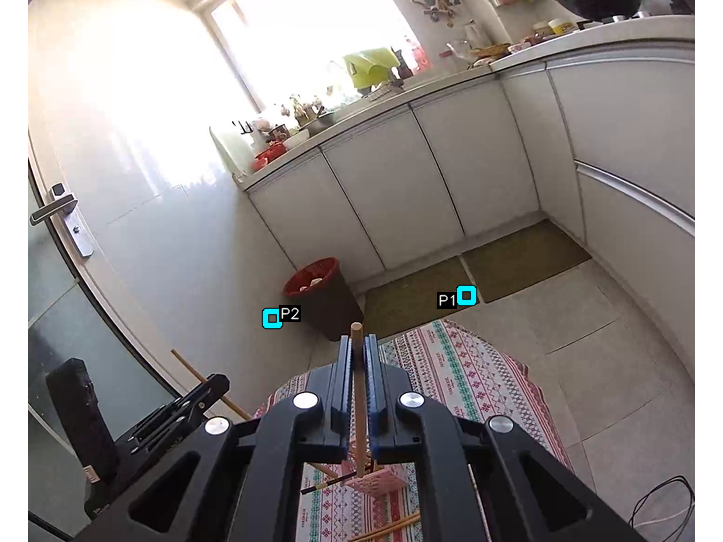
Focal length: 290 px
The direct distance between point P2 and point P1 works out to 76.0 cm.
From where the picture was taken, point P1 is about 106.2 cm away.
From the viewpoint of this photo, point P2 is 105.9 cm away.
